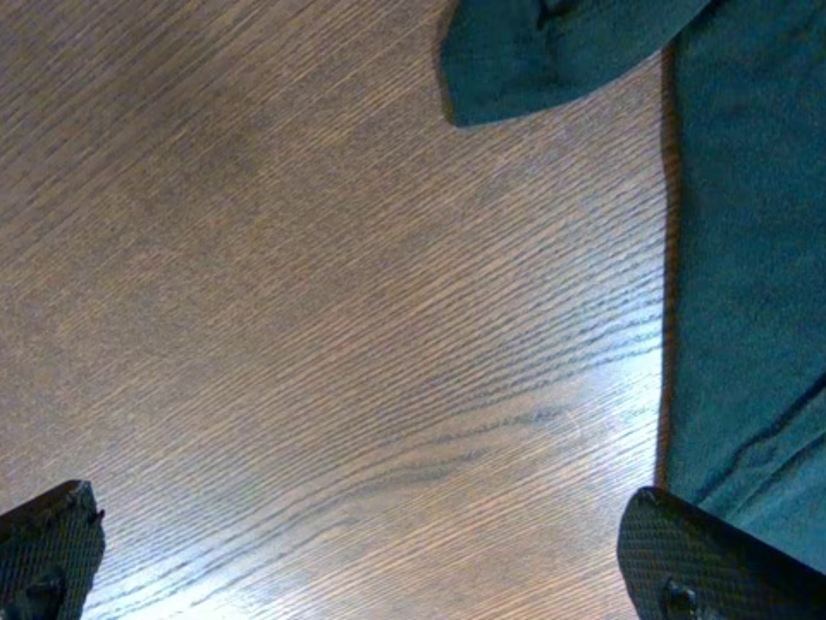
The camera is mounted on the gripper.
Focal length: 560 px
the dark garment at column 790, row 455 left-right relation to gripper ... right
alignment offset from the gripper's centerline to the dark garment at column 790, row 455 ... right 0.167 meters and down 0.070 meters
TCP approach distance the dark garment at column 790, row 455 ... 0.101 meters
